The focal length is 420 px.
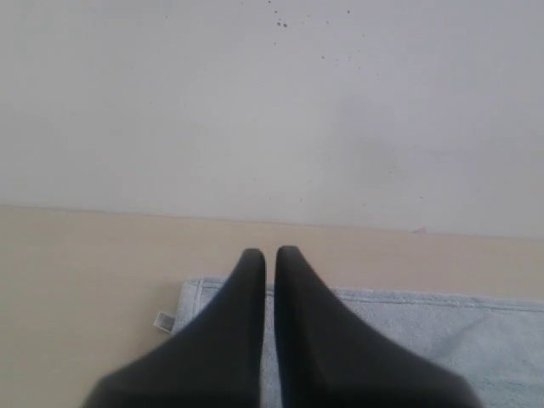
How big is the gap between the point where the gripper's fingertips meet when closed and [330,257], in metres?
0.517

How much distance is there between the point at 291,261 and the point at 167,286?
17.74 inches

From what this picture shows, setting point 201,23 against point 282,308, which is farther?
point 201,23

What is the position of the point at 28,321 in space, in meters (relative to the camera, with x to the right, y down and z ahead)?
(-0.252, 0.142, 0.440)

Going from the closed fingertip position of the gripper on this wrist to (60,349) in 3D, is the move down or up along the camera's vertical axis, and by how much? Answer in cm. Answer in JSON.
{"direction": "down", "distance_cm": 12.6}

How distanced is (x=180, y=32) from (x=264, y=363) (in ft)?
1.496

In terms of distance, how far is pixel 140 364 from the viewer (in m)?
0.060

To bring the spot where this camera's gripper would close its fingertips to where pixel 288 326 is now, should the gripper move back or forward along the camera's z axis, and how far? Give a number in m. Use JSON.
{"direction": "back", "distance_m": 0.032}

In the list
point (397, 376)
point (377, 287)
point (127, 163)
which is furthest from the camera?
point (127, 163)

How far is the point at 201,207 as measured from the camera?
2.350ft

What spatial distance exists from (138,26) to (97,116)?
0.151 metres

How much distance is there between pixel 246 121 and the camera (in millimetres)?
658

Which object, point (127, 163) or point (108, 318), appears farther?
point (127, 163)

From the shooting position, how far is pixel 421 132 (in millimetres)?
669

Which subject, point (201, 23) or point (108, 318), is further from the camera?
point (201, 23)

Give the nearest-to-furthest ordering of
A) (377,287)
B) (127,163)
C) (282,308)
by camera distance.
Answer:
(282,308) < (377,287) < (127,163)

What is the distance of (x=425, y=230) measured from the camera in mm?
740

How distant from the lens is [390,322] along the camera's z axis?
0.483 m

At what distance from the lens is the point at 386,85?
0.640 metres

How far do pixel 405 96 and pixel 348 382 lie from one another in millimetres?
645

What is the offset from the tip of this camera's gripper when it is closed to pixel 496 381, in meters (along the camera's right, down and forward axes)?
(0.218, 0.159, 0.292)

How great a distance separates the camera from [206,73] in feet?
2.063

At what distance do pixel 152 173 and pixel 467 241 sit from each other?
546mm

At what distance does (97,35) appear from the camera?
60.5cm

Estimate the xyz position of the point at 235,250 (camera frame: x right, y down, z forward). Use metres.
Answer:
(-0.053, 0.097, 0.623)

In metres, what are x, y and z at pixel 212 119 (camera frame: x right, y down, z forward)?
(-0.092, -0.104, 0.656)

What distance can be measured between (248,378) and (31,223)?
2.294 feet
